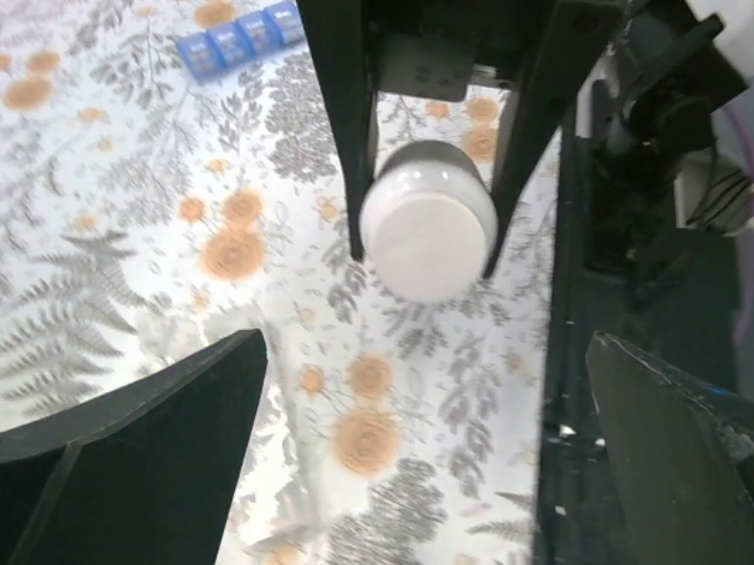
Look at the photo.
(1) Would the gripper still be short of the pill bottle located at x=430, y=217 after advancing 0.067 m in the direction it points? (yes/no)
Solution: No.
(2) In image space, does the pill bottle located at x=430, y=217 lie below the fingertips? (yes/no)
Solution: No.
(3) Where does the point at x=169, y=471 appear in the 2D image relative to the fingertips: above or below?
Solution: Below.
